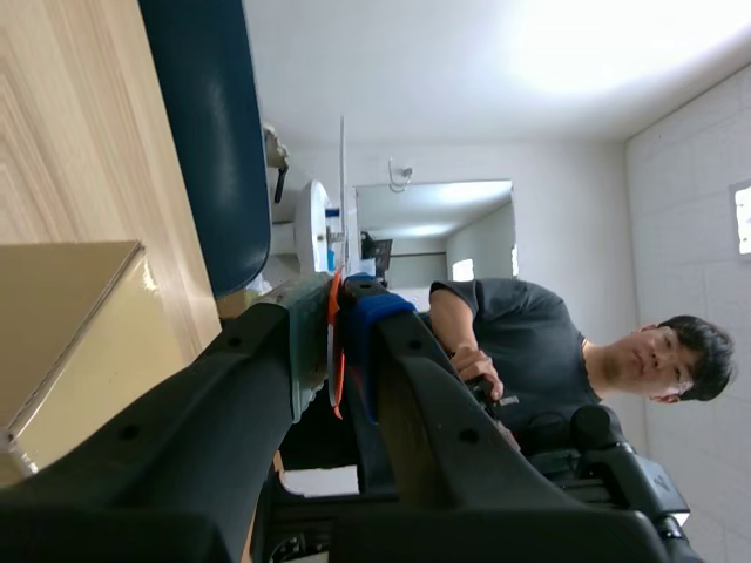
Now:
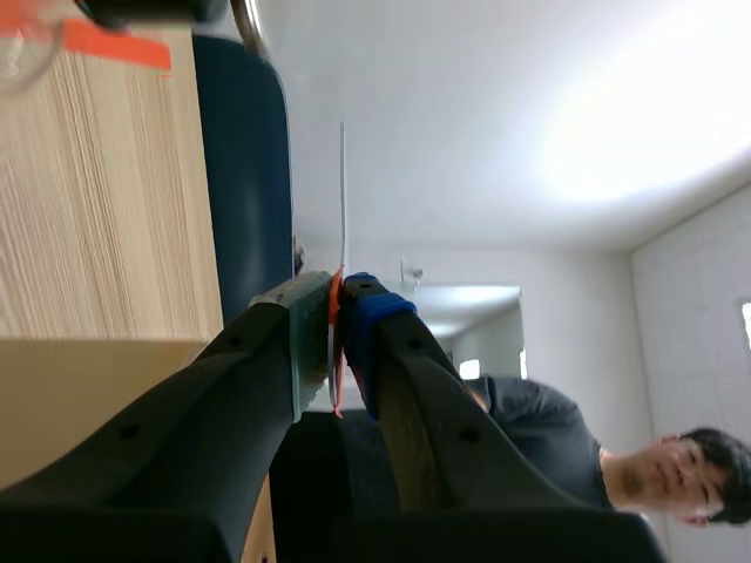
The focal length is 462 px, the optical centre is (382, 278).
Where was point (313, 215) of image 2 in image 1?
[294, 114]
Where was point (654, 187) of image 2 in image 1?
[655, 67]
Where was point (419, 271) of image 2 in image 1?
[408, 170]
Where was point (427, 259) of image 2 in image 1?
[416, 157]
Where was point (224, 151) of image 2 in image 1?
[171, 34]
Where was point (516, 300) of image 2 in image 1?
[509, 196]
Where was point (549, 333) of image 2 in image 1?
[541, 228]
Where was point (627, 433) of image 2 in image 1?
[613, 321]
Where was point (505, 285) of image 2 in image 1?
[497, 181]
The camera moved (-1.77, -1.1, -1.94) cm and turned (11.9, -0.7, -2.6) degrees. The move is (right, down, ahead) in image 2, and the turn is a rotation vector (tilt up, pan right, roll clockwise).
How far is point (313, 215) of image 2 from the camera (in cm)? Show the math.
In image 1: (294, 114)
Lens distortion: small
Corrected for the turn = (294, 114) rotated by (-11.9, 0.7, 2.6) degrees = (309, 213)
Shift in x = 309 - 313 = -4 px, too small to triangulate
Depth by eye ~ 228.4 cm
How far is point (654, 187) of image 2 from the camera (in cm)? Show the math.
In image 1: (655, 67)
Lens distortion: small
Corrected for the turn = (655, 67) rotated by (-11.9, 0.7, 2.6) degrees = (651, 185)
Shift in x = 651 - 654 = -3 px, too small to triangulate
Depth by eye ~ 195.7 cm
